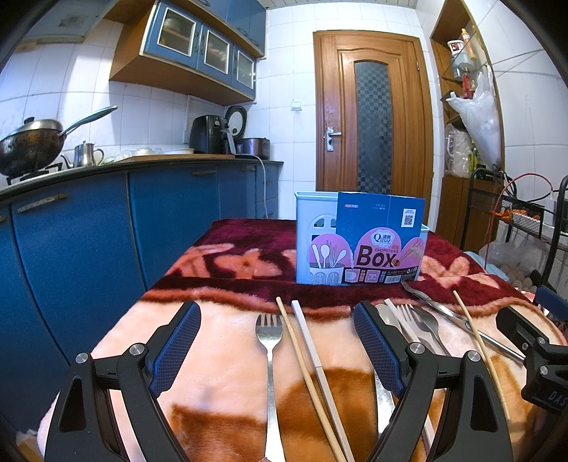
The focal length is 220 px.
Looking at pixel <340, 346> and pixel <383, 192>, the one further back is pixel <383, 192>.
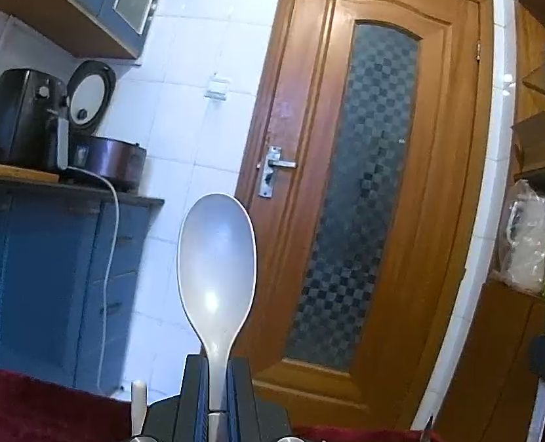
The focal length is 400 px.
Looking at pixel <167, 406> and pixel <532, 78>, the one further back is pixel <532, 78>.
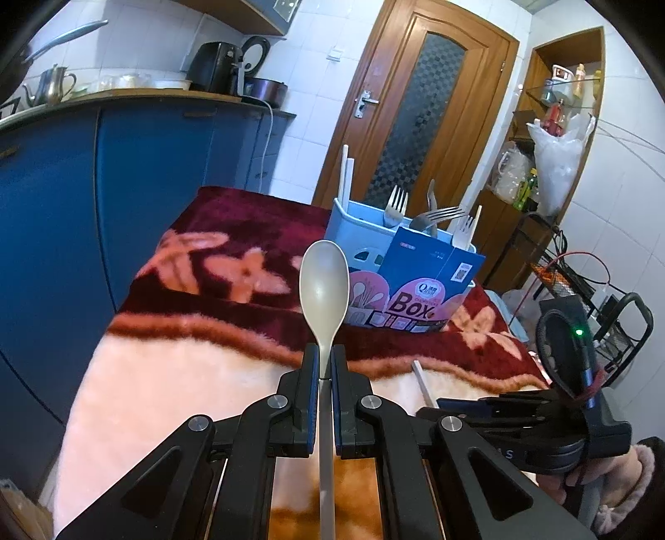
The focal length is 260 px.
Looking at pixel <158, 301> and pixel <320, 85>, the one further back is pixel <320, 85>.
